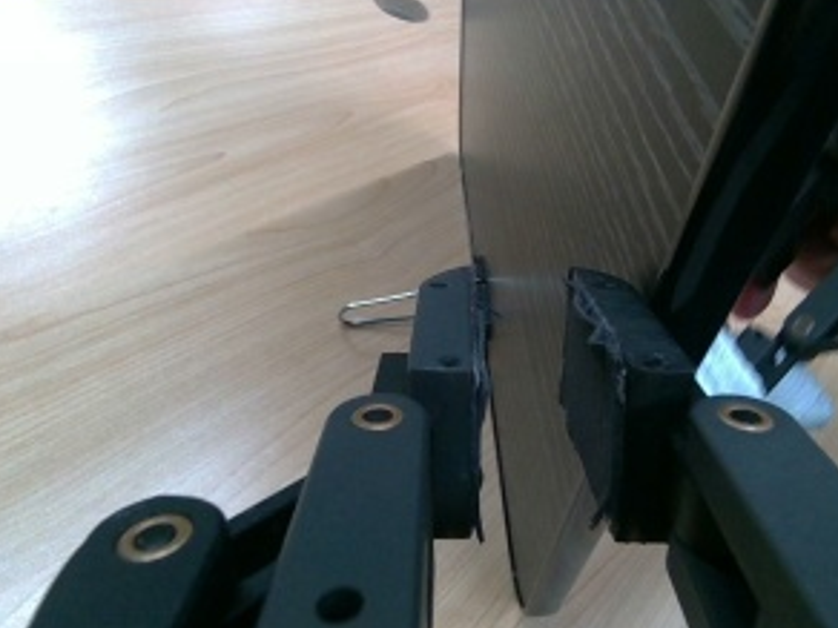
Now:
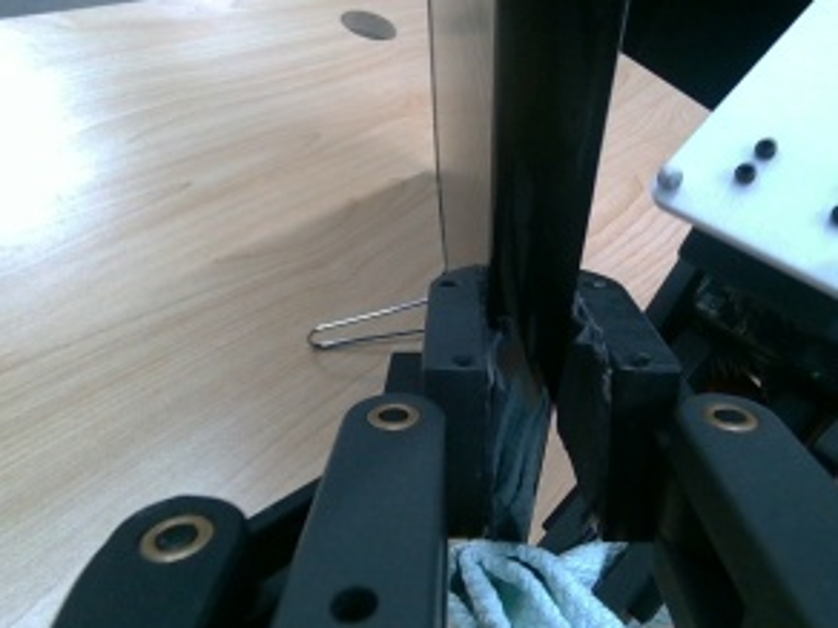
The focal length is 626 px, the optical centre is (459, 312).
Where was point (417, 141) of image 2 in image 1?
[448, 125]
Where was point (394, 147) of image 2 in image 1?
[425, 129]
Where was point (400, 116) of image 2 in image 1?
[431, 98]
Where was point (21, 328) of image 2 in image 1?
[54, 289]
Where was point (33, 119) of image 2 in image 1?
[67, 81]
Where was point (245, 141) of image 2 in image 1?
[278, 115]
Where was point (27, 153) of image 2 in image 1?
[61, 115]
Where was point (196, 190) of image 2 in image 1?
[229, 161]
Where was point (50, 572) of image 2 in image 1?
[81, 533]
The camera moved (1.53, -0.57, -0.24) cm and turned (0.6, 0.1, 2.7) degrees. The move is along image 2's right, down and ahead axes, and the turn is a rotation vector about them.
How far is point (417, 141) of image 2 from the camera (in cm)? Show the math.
Match in image 1: (448, 125)
Lens distortion: small
Without the rotation = (448, 125) rotated by (-0.6, -0.1, -2.7) degrees = (438, 133)
Disparity in x = 438 - 417 = 21 px
Pixels from centre = 438 - 459 = -21 px
Depth = (focal length * move right - pixels from centre * move ahead) / disparity = (626 * 1.53 - (-21) * (-0.24)) / 21 = (957.78 - 5.04) / 21 = 952.74 / 21 = 45.4 cm
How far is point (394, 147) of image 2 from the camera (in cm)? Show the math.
Match in image 1: (425, 129)
Lens distortion: small
Without the rotation = (425, 129) rotated by (-0.6, -0.1, -2.7) degrees = (416, 138)
Disparity in x = 416 - 394 = 22 px
Pixels from centre = 416 - 459 = -43 px
Depth = (focal length * move right - pixels from centre * move ahead) / disparity = (626 * 1.53 - (-43) * (-0.24)) / 22 = (957.78 - 10.32) / 22 = 947.46 / 22 = 43.1 cm
